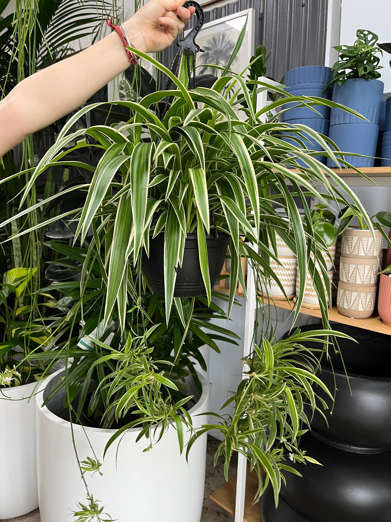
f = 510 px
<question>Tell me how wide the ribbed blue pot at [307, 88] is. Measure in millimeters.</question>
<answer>That'd be about 150 millimeters.</answer>
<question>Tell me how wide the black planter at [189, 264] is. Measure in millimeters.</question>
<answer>That'd be about 141 millimeters.</answer>
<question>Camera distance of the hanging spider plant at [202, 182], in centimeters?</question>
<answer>The camera is 76.7 centimeters from the hanging spider plant at [202, 182].</answer>
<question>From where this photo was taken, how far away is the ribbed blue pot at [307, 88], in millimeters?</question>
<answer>The ribbed blue pot at [307, 88] sits about 1352 millimeters away.</answer>
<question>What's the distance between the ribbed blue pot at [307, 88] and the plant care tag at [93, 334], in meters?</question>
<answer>About 0.840 meters, straight-line.</answer>
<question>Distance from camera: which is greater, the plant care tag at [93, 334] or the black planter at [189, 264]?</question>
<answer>Farther: the plant care tag</answer>
